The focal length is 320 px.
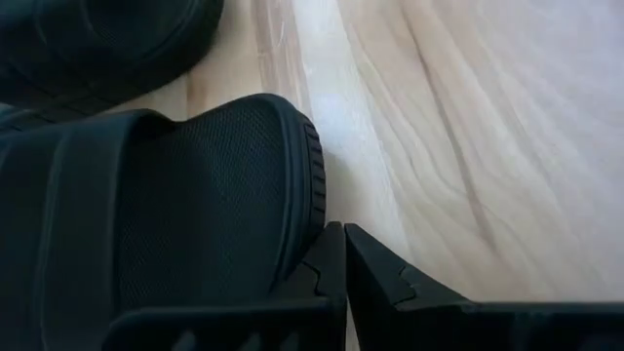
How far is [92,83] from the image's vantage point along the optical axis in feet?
0.542

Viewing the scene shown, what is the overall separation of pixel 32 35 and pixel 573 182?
22.8cm

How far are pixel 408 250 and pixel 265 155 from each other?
0.185ft

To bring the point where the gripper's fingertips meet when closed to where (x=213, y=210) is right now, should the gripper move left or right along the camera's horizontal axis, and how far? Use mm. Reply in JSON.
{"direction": "left", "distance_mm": 46}

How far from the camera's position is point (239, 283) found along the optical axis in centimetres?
10.0

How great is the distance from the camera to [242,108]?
11.7 cm

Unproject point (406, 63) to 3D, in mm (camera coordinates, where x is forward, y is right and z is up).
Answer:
(124, 36, 45)

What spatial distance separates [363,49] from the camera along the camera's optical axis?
0.441 feet

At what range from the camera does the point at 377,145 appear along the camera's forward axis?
0.387 ft

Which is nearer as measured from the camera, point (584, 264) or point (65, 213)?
point (584, 264)

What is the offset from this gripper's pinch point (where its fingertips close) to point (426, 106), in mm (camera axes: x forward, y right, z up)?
(6, 31, 46)

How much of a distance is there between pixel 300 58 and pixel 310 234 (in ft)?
0.284

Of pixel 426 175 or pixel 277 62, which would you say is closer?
pixel 426 175

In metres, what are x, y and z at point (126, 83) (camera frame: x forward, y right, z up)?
(0.168, -0.101, 0.051)

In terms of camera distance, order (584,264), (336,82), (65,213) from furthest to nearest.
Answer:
(336,82), (65,213), (584,264)

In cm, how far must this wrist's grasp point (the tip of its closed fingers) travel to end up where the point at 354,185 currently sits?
1.8

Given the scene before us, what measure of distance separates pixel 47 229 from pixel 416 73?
0.141 meters

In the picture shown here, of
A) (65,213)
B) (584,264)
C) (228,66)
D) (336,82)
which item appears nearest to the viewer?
(584,264)

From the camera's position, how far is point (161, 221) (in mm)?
111

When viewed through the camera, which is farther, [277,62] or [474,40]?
[277,62]

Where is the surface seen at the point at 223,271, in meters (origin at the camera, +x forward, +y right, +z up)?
(0.103, -0.030, -0.030)

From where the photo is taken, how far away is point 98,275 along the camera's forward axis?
0.098m

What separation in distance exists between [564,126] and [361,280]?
0.079 m

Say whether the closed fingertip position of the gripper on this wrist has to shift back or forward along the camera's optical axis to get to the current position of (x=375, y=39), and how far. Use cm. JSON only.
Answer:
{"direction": "forward", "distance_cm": 2.4}

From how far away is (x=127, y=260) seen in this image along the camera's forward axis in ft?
0.345

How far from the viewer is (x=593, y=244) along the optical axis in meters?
0.083

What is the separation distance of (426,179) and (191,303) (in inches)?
3.46
